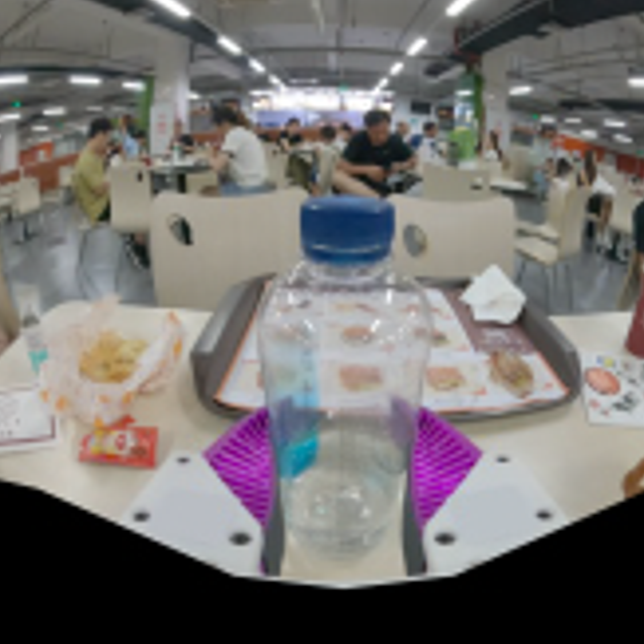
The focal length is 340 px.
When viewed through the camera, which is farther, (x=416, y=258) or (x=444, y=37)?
(x=444, y=37)

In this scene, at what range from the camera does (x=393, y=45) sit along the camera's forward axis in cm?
521.8

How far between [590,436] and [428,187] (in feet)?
4.919

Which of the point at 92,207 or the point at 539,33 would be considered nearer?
the point at 92,207

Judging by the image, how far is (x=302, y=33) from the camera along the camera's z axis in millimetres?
4824

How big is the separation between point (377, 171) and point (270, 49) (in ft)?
19.437

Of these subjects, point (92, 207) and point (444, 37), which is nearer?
point (92, 207)

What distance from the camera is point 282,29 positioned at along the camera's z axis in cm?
462.8

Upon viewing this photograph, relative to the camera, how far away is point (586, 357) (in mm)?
355

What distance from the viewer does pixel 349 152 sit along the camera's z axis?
227.8cm

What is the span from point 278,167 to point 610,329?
2.902 m

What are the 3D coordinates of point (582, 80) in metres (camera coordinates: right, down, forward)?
(5.339, -4.732, 4.097)

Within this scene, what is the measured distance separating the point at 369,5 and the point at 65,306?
6015 mm

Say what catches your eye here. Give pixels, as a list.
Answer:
- white table [57,491]
- tray [258,325]

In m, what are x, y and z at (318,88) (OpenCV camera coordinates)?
(-0.163, -4.910, 6.138)

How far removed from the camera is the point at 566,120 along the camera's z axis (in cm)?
532.4

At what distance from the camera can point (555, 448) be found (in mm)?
247

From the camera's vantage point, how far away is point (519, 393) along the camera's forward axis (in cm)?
31.1
